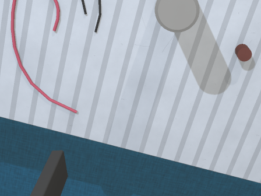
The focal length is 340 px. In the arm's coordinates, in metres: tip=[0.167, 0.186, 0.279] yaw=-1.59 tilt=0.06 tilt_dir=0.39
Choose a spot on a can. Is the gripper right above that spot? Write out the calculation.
Can: at (176, 6)
Going straight down, the gripper lands at: (178, 21)
Error right in the image ~ -0.002 m
Error up in the image ~ 0.018 m
Image right, in the arm's axes = (cos(yaw), sin(yaw)) = (cos(-1.59), sin(-1.59)) = (-0.019, -1.000)
Image up, in the arm's axes = (-sin(yaw), cos(yaw)) = (1.000, -0.019)
Move = error right * image right + error up * image up = -0.002 * (-0.019, -1.000) + 0.018 * (1.000, -0.019) = (0.018, 0.002) m
Target = tip + move = (0.167, 0.186) + (0.018, 0.002) = (0.185, 0.188) m
Length of the move = sqrt(0.018**2 + 0.002**2) = 0.018 m
Lined up (within 0.02 m)? 0.018 < 0.02, so yes
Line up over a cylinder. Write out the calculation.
Cylinder: at (243, 52)
Going straight down, the gripper lands at: (178, 21)
Error right in the image ~ 0.102 m
Error up in the image ~ -0.074 m
Image right, in the arm's axes = (cos(yaw), sin(yaw)) = (cos(-1.59), sin(-1.59)) = (-0.019, -1.000)
Image up, in the arm's axes = (-sin(yaw), cos(yaw)) = (1.000, -0.019)
Move = error right * image right + error up * image up = 0.102 * (-0.019, -1.000) + (-0.074) * (1.000, -0.019) = (-0.076, -0.101) m
Target = tip + move = (0.167, 0.186) + (-0.076, -0.101) = (0.091, 0.085) m
Length of the move = sqrt((-0.076)**2 + (-0.101)**2) = 0.126 m
Lined up already (within 0.02 m)? 0.126 >= 0.02, so no
